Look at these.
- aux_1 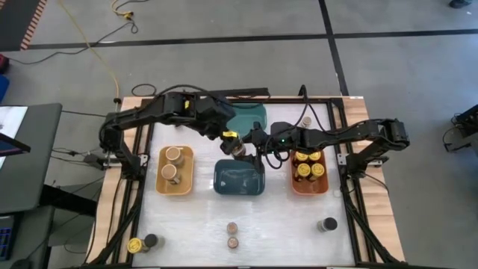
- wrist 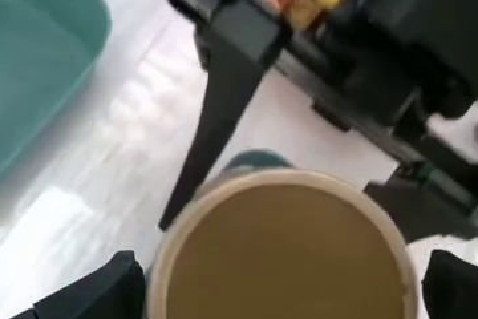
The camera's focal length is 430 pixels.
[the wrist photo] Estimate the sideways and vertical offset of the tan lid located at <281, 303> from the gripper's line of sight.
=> left by 0.1 in / down by 0.1 in
